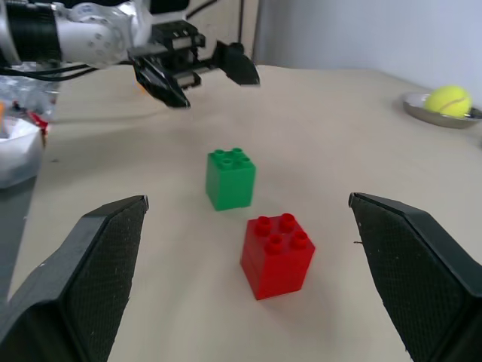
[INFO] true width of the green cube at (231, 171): 4 cm
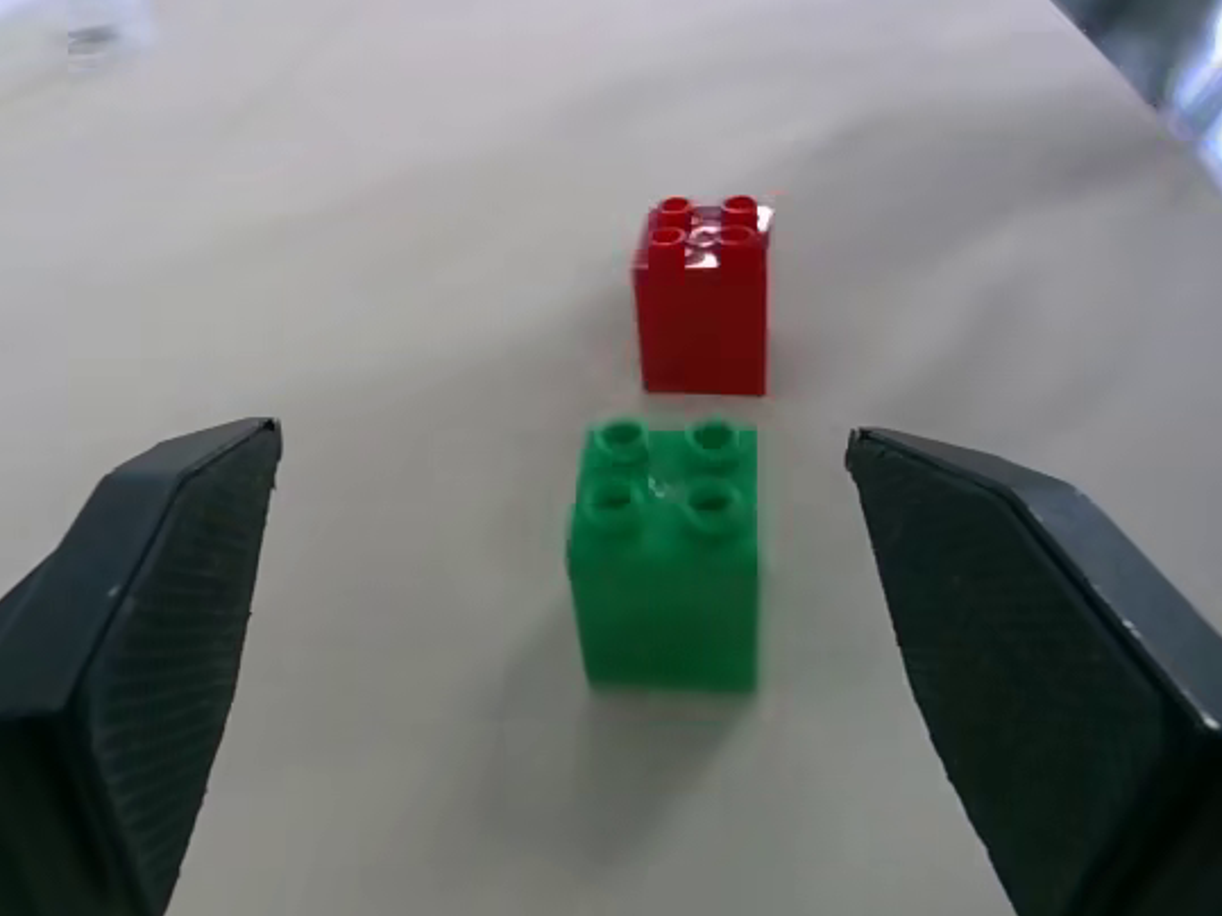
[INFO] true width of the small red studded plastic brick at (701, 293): 3 cm
